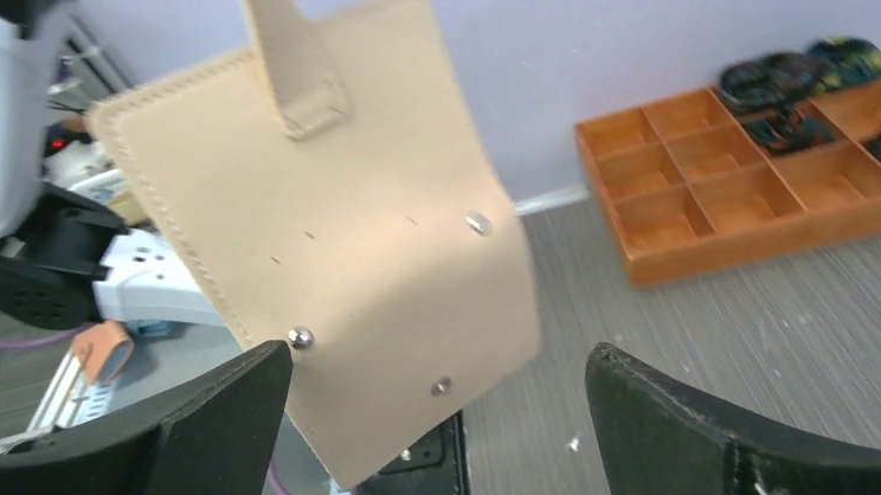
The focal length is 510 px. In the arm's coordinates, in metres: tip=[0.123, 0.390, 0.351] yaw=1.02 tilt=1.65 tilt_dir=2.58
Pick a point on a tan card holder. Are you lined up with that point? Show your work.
Tan card holder: at (297, 154)
Where the gripper would land if it went straight down: below the picture
Error right in the picture ≈ -0.032 m
Error up in the picture ≈ 0.050 m
Picture right, in the arm's axes = (cos(yaw), sin(yaw)) = (cos(1.02), sin(1.02)) = (0.523, 0.852)
Picture up, in the arm's axes = (-sin(yaw), cos(yaw)) = (-0.852, 0.523)
Move = error right × picture right + error up × picture up = -0.032 × (0.523, 0.852) + 0.050 × (-0.852, 0.523) = (-0.059, -0.001) m
Target = tip + move = (0.123, 0.390) + (-0.059, -0.001) = (0.064, 0.389) m
Distance to move = √((-0.059)² + (-0.001)²) = 0.059 m
Lined up (within 0.02 m)? 0.059 ≥ 0.02, so no
